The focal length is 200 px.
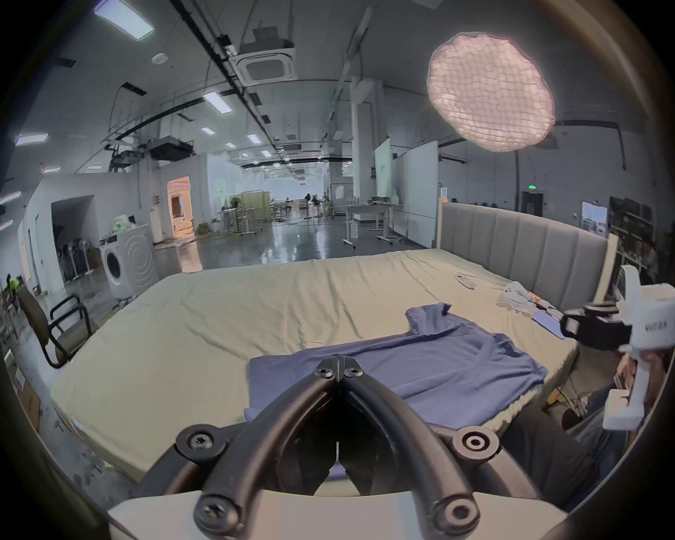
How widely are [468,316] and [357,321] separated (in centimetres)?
38.6

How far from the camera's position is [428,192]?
2.880 metres

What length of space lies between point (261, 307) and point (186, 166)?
7.704 metres

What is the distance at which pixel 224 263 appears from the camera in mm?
3002

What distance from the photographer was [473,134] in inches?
38.70

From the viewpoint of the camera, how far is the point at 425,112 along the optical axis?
5954 mm

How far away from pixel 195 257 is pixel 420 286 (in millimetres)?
4304

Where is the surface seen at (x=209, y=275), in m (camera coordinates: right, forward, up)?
(-0.759, 1.031, -0.028)

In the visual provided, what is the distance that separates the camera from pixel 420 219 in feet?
10.733

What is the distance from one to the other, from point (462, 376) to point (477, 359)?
73 mm

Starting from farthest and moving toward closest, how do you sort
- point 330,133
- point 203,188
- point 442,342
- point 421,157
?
point 330,133, point 203,188, point 421,157, point 442,342

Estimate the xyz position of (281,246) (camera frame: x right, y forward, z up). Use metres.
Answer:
(-1.124, 3.850, 0.483)

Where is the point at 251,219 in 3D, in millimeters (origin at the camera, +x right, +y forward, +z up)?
(-2624, 5641, 1571)

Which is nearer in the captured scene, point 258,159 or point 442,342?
point 442,342

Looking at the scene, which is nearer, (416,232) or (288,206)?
(416,232)

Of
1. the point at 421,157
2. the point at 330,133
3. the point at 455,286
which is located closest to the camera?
the point at 455,286

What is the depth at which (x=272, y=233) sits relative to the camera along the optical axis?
528.9 centimetres

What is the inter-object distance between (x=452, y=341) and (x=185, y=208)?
8311 millimetres

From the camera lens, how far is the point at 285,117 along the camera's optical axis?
627.4cm

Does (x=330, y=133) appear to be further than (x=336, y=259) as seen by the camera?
Yes

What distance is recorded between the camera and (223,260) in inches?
124.68

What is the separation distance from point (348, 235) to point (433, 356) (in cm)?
349.3

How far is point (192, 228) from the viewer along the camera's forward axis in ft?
19.747
